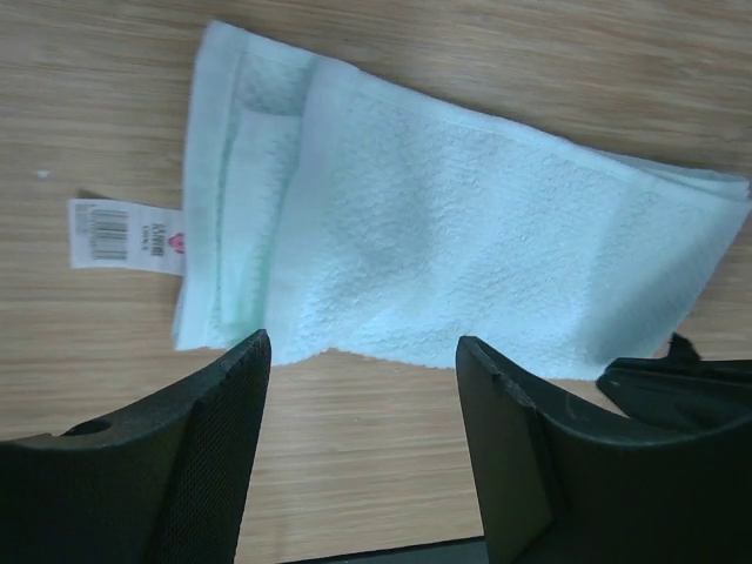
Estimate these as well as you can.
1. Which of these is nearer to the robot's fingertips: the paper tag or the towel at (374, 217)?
the towel
